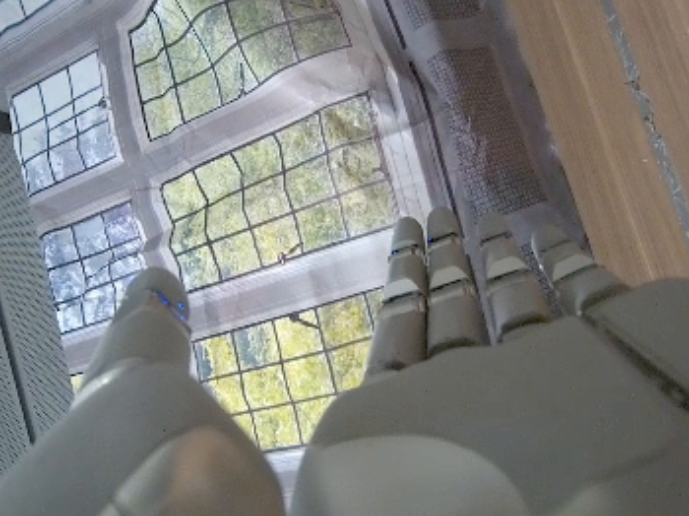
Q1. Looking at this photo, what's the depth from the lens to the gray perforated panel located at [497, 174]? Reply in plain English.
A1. The gray perforated panel located at [497, 174] has a depth from the camera of 55 cm.

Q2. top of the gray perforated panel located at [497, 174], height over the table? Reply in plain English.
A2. Measured up from the table, the highest point of the gray perforated panel located at [497, 174] is at 11 cm.

